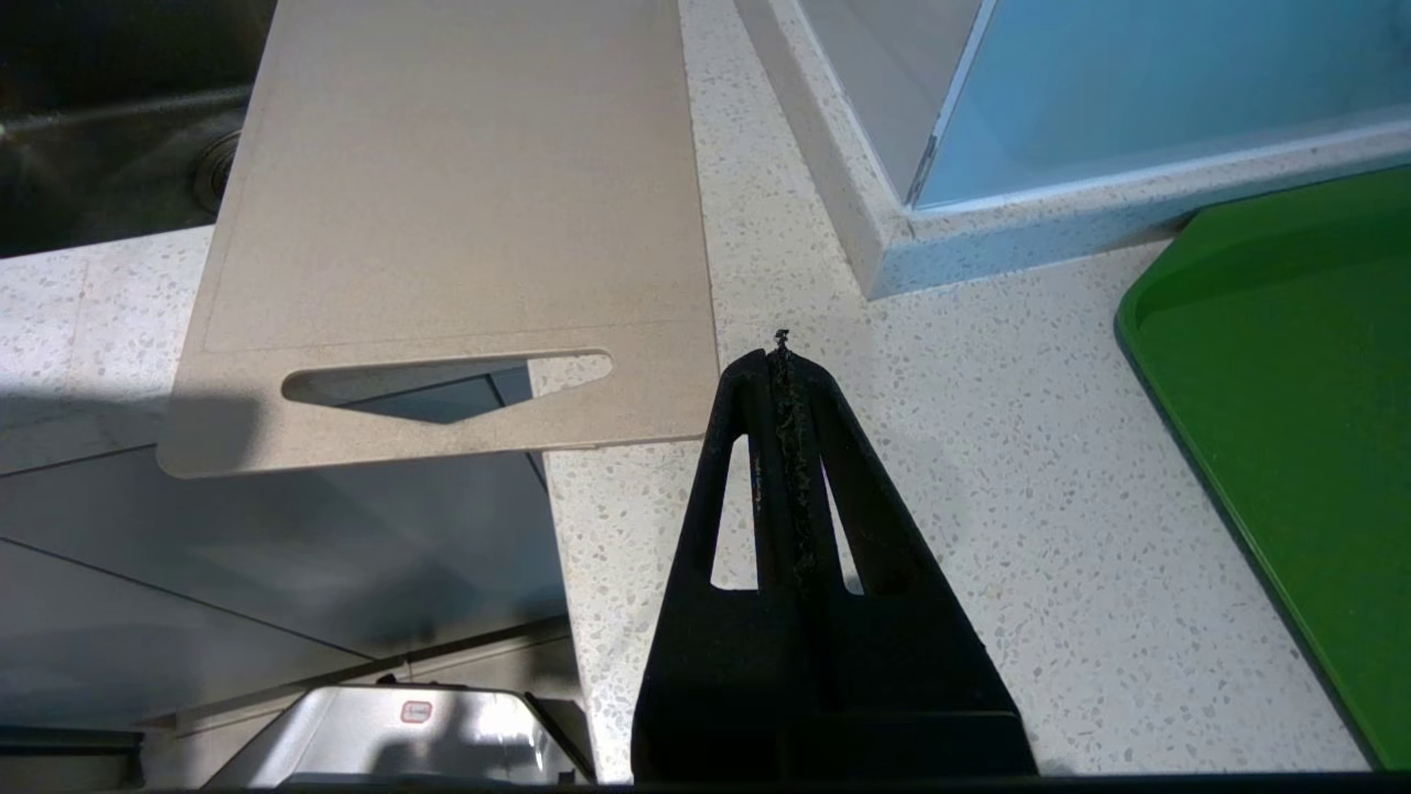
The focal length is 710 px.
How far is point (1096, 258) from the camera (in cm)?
39.3
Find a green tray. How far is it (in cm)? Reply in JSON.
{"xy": [1290, 387], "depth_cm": 36.3}
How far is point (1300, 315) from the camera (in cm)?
38.8
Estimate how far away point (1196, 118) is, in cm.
33.2
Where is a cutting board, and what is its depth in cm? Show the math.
Location: (463, 199)
Endpoints: (212, 241), (700, 204)
Span in pixels = √((700 - 212)² + (241 - 204)²) = 489 px
Real span ≈ 25.2 cm
Depth = focal length × real span / span in pixels = 710 × 25.2 / 489 = 36.6 cm
